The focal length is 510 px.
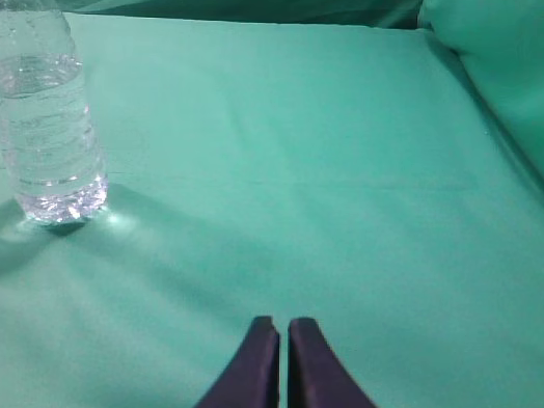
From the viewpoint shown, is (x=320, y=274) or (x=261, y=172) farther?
(x=261, y=172)

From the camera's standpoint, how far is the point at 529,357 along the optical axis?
0.268 m

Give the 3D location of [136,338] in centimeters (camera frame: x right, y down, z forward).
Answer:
(-7.2, 7.2, 27.4)

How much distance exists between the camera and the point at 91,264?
12.44 inches

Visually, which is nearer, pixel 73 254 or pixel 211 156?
pixel 73 254

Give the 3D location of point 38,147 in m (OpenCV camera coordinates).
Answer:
(-0.135, -0.032, 0.300)

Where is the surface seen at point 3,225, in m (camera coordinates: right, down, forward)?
(-0.175, 0.014, 0.340)

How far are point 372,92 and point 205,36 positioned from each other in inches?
8.86

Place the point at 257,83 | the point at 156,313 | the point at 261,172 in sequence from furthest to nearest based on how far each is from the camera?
1. the point at 257,83
2. the point at 261,172
3. the point at 156,313

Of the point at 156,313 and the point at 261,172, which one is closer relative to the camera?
the point at 156,313

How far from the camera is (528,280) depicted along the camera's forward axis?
310mm

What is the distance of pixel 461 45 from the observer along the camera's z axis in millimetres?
520

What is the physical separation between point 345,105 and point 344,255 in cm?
20.2

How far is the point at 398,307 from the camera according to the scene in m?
0.293

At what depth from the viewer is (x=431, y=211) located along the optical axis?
1.184ft

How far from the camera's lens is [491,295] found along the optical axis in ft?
0.986

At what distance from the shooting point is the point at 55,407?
0.804 ft

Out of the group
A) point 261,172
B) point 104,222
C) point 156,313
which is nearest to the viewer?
point 156,313

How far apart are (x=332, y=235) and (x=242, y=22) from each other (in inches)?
17.22

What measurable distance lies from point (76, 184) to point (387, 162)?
0.232 metres

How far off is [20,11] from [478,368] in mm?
300

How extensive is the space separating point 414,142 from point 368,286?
0.173m

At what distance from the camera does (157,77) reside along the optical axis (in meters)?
0.518
